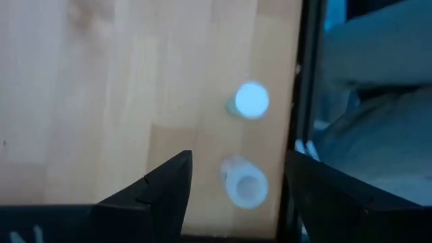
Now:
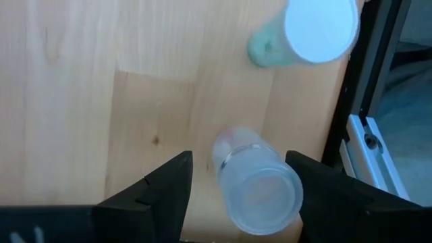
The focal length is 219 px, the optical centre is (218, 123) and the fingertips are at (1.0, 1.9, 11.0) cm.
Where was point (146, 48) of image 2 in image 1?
[168, 109]
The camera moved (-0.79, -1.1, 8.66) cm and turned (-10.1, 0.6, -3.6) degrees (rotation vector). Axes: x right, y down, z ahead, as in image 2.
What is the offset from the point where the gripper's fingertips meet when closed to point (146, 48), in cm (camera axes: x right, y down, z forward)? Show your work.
Match in image 1: (168, 109)
Lens distortion: small, but the point shifts too little to triangulate reliably
Estimated depth ≈ 12.5 cm
Right of the camera = (x − centre x) × depth ÷ focal length = (146 − 218) × 12.5 ÷ 219 = -4.1 cm
Down from the camera = (y − centre y) × depth ÷ focal length = (48 − 123) × 12.5 ÷ 219 = -4.3 cm
From the fingertips = (right, down, depth) − fingertips = (-4.1, -4.3, 12.5) − (1.0, 1.9, 11.0) = (-5.1, -6.2, 1.5) cm
If I closed now, would that point be between the fingertips? no
